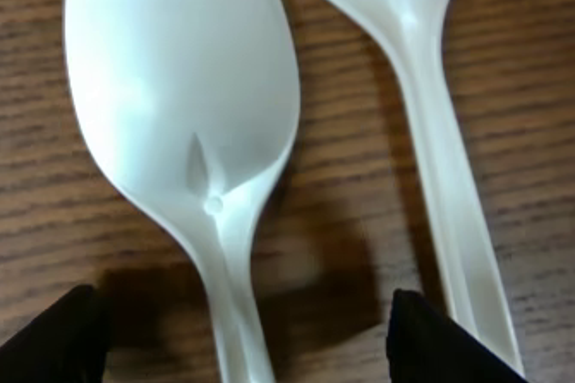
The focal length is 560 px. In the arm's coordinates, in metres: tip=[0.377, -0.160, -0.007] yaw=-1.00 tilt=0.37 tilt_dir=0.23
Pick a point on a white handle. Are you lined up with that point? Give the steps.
White handle: at (469, 277)
Where the gripper would land: (241, 302)
Offset right in the picture: about 0.043 m
Offset up in the picture: about 0.004 m
Picture right, in the arm's axes = (cos(yaw), sin(yaw)) = (cos(-1.00), sin(-1.00)) = (0.540, -0.841)
Picture up, in the arm's axes = (-sin(yaw), cos(yaw)) = (0.841, 0.540)
Move = offset right * picture right + offset up * picture up = 0.043 * (0.540, -0.841) + 0.004 * (0.841, 0.540) = (0.027, -0.034) m
New position = tip + move = (0.377, -0.160) + (0.027, -0.034) = (0.404, -0.194) m
Distance to move = sqrt(0.027^2 + (-0.034)^2) = 0.043 m
Lined up (within 0.02 m)? 0.043 >= 0.02, so no
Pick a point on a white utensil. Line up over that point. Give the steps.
White utensil: at (184, 78)
Where the gripper would land: (241, 302)
Offset right in the picture: about -0.010 m
Offset up in the picture: about 0.040 m
Picture right, in the arm's axes = (cos(yaw), sin(yaw)) = (cos(-1.00), sin(-1.00)) = (0.540, -0.841)
Picture up, in the arm's axes = (-sin(yaw), cos(yaw)) = (0.841, 0.540)
Move = offset right * picture right + offset up * picture up = -0.010 * (0.540, -0.841) + 0.040 * (0.841, 0.540) = (0.028, 0.030) m
New position = tip + move = (0.377, -0.160) + (0.028, 0.030) = (0.405, -0.130) m
Distance to move = sqrt(0.028^2 + 0.030^2) = 0.041 m
Lined up already (within 0.02 m)? 0.041 >= 0.02, so no
